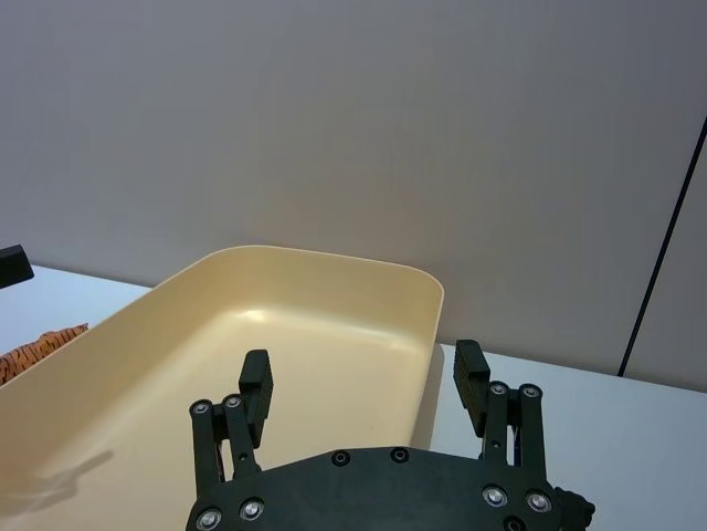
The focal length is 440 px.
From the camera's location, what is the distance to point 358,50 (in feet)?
1.164

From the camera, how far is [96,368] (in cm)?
33.5

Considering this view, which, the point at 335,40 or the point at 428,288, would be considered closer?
the point at 335,40

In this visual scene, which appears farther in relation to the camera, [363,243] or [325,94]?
[363,243]

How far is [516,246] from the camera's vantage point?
0.386 meters

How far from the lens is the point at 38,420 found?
0.293m

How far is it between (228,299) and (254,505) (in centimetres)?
39.0

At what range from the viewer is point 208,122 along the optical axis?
0.430m

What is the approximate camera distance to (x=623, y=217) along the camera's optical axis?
346 mm

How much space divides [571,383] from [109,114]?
538 millimetres

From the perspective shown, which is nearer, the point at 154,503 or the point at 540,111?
the point at 154,503

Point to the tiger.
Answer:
(39, 349)

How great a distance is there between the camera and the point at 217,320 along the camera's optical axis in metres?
0.467

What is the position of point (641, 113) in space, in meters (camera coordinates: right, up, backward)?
(0.209, 0.110, -0.311)

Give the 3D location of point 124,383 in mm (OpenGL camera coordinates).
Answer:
(-190, -98, -361)

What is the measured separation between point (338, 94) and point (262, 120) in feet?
0.267

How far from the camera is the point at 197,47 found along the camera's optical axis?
1.305 feet

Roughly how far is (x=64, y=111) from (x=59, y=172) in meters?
0.081
